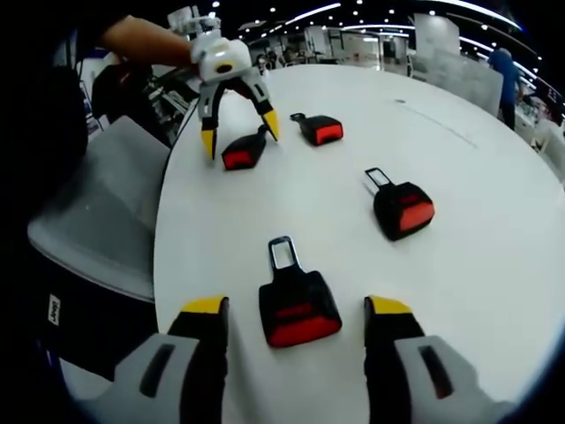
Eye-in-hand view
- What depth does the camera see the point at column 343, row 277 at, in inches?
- 5.4 inches.
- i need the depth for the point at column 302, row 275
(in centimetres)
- 12.3 centimetres.
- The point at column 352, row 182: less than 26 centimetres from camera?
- Yep.
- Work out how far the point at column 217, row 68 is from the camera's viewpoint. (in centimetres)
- 18.1 centimetres.
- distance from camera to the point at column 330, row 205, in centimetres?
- 18.8 centimetres.
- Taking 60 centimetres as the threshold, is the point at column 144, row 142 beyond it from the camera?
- Nope.
